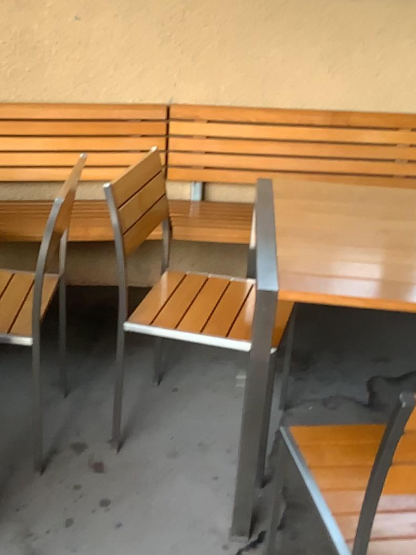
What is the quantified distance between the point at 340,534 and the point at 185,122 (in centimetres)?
211

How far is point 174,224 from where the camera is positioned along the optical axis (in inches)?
130

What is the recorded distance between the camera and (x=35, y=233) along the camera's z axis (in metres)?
3.10

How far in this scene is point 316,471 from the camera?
6.04 feet

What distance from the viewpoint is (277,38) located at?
334cm

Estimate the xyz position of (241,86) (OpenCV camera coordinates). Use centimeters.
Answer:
(13, -77, 339)

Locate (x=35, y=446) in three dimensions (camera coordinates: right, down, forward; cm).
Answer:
(-53, 52, 254)

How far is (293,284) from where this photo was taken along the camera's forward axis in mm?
2019

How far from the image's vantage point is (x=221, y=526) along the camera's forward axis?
90.4 inches

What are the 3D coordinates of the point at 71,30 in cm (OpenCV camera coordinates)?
(-54, -97, 324)

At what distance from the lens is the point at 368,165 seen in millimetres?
3436

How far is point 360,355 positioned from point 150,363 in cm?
83

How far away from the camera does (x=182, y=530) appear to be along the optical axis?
2.27 meters

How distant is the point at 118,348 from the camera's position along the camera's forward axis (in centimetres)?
265
